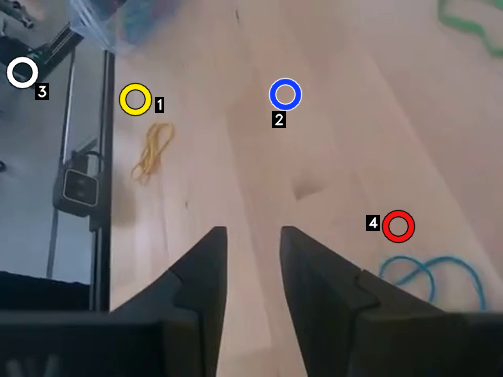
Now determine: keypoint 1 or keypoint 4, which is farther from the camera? keypoint 1
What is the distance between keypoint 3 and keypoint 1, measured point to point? ~16.8 inches
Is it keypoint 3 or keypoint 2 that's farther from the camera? keypoint 3
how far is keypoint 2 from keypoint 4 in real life ~6.1 inches
